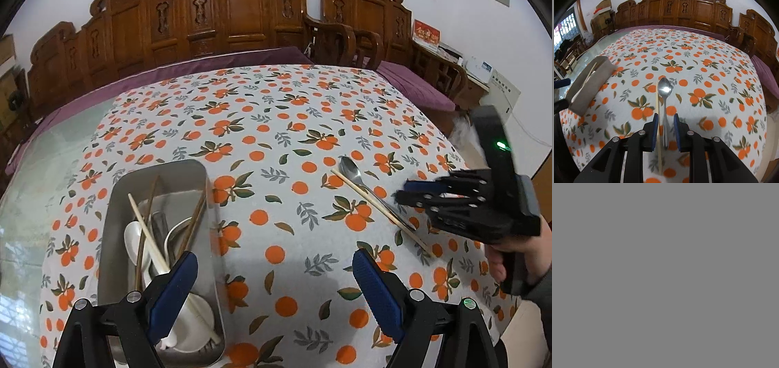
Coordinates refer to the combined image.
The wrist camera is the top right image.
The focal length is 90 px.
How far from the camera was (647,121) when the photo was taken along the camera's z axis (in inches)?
6.15

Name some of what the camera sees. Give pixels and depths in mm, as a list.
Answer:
- spoon [665, 90]: 178 mm
- chopstick [657, 104]: 174 mm
- white tablecloth [694, 59]: 249 mm

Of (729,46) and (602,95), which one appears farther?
(729,46)

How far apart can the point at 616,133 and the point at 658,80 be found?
0.512 ft

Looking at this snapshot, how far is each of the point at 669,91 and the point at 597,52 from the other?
0.618m

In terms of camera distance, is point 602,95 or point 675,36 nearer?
point 602,95

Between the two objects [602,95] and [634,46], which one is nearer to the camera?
[602,95]

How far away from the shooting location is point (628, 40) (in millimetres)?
400

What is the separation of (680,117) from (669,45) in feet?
0.948

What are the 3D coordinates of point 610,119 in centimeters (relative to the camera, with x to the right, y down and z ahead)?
(-12.6, 5.4, 16.1)

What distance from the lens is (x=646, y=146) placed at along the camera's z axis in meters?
0.063

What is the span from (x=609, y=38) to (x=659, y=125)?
0.935 meters

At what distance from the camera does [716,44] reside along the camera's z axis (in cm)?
32.1

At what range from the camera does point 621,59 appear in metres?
0.279

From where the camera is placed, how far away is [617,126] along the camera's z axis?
0.497 ft

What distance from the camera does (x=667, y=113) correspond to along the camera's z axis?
6.42 inches

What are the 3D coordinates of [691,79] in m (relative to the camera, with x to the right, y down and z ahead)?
(0.064, -0.039, 0.204)

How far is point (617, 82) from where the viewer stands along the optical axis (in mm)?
218
